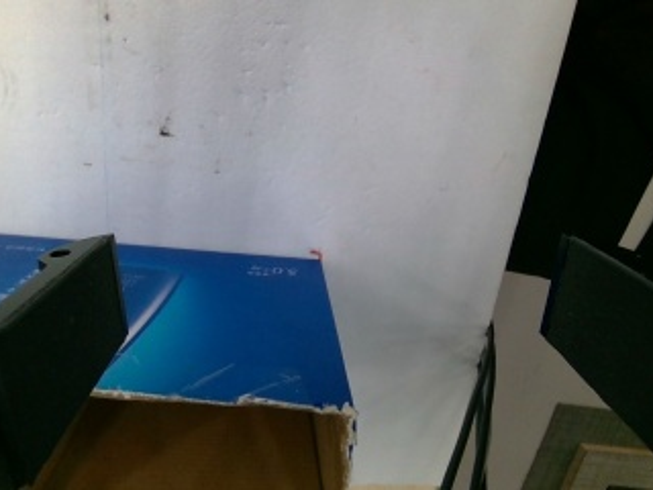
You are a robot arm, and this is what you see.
depth of point (90,452) = 25 cm.
point (519,123) depth = 31 cm.
point (15,231) depth value = 29 cm.
nearest to cam (point (627,235)|point (217,237)) = Point (217,237).
